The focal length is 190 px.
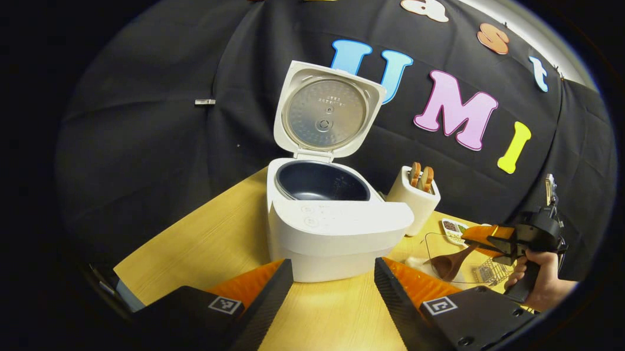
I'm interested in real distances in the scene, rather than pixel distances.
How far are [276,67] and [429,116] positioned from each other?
0.685 metres

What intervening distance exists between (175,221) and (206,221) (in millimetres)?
576

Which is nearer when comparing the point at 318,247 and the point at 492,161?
the point at 318,247

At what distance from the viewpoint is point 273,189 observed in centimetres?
34.6

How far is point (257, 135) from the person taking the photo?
0.819 m

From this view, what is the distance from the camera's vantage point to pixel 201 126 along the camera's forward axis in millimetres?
761

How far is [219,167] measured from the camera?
891mm

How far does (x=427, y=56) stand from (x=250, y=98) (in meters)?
0.793

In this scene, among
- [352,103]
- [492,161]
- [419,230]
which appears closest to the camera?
[352,103]

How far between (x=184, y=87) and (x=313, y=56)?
1.865 ft

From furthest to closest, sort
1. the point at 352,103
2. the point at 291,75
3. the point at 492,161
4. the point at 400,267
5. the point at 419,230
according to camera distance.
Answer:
the point at 492,161 > the point at 419,230 > the point at 352,103 > the point at 291,75 > the point at 400,267

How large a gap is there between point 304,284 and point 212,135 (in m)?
0.835

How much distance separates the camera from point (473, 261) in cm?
35.3

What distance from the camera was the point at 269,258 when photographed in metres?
0.347

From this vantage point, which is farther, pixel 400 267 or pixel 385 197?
pixel 385 197

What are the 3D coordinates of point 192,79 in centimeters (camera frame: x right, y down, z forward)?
(-52.6, -45.8, 58.3)

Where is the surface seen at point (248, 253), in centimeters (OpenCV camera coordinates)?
(-13.5, 18.1, 34.3)

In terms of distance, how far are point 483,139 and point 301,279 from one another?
88.7 cm

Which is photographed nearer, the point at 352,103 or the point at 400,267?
the point at 400,267

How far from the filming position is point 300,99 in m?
0.389

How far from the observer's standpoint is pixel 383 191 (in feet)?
2.550

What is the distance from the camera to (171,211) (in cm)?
70.4

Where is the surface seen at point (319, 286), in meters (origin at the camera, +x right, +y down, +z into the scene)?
(0.007, 0.238, 0.299)
